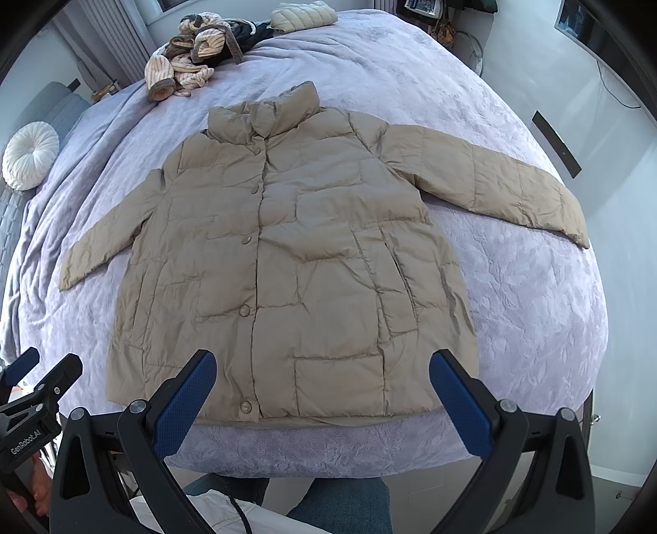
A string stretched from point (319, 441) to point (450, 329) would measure 8 inches.
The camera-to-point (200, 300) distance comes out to 13 inches.
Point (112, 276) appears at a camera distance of 16 inches.
